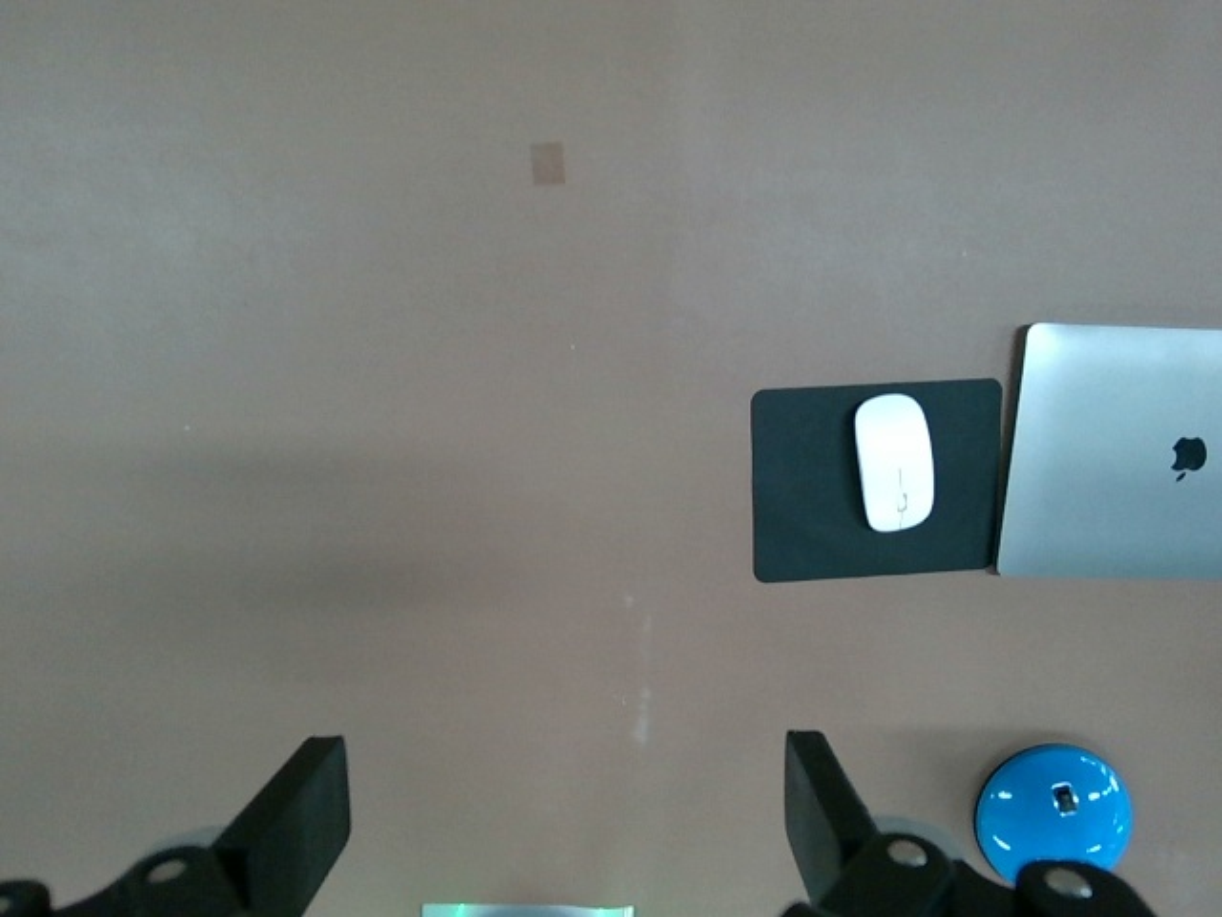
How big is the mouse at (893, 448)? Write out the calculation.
True span ≈ 11.3 cm
Edges: (887, 393), (904, 530)
Span in pixels = √((904 - 887)² + (530 - 393)²) = 138 px
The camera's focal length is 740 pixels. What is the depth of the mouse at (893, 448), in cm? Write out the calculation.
Depth = focal length × true span / span in pixels = 740 × 11.3 / 138 = 60.6 cm
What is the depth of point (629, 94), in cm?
54.4
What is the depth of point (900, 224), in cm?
57.1
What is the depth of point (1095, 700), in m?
0.660
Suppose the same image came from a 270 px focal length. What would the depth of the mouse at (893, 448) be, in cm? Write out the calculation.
Depth = focal length × true span / span in pixels = 270 × 11.3 / 138 = 22.1 cm
